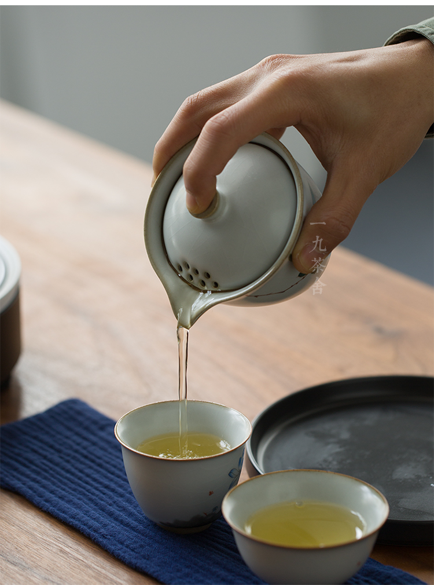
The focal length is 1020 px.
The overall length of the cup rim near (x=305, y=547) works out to 71 millimetres.
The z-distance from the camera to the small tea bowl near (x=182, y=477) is 484 millimetres.
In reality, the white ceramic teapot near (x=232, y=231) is 88 millimetres wide.
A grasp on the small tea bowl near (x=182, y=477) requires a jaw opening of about 64 millimetres.
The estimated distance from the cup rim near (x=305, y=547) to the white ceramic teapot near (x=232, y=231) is 150 millimetres.
